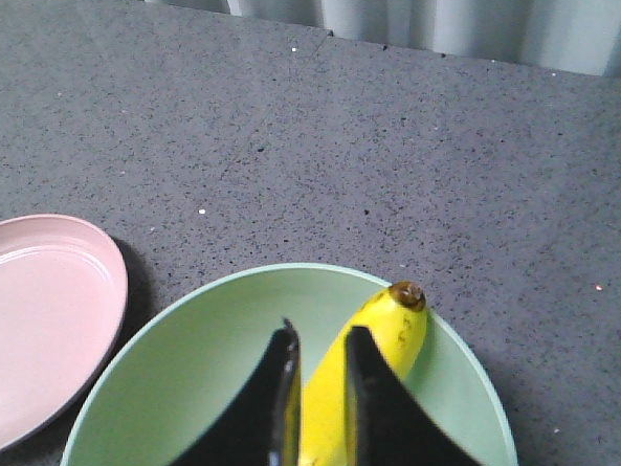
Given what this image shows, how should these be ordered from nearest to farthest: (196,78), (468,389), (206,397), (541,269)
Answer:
(468,389)
(206,397)
(541,269)
(196,78)

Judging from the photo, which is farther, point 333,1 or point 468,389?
point 333,1

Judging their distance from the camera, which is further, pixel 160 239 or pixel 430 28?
pixel 430 28

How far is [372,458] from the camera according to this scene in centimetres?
6.7

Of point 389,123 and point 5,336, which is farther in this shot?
point 389,123

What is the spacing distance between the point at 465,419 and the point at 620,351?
147 mm

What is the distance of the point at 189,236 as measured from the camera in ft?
1.40

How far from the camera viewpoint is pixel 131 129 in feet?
1.74

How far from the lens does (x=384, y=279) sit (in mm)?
377

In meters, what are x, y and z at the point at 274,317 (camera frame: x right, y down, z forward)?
(-0.020, 0.048, 0.294)

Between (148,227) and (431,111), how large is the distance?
0.925 ft

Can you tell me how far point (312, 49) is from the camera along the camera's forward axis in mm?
580

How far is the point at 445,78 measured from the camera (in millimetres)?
516

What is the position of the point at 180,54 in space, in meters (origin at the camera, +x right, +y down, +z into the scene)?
(-0.154, -0.211, 0.609)

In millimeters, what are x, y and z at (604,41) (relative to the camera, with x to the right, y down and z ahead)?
(265, -172, 460)

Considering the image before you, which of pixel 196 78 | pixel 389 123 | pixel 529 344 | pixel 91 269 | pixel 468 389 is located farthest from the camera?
pixel 196 78

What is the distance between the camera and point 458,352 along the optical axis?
0.24 m

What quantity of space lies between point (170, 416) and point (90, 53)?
51.7 cm

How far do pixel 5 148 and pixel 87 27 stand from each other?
0.23m

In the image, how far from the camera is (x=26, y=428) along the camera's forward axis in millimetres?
323

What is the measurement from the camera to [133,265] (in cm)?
41.5

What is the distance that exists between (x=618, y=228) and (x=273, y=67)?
1.224ft

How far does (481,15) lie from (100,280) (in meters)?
0.43
